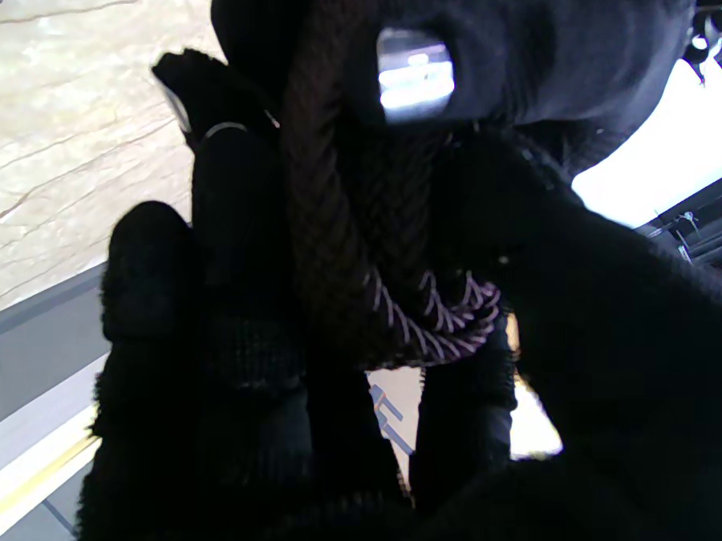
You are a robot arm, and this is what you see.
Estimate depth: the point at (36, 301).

383 mm.

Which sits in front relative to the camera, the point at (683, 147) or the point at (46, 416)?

The point at (46, 416).

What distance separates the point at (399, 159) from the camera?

83 mm.

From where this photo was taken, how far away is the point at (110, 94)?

232 mm.

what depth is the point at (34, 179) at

245 mm.

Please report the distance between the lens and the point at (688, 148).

3619 mm.

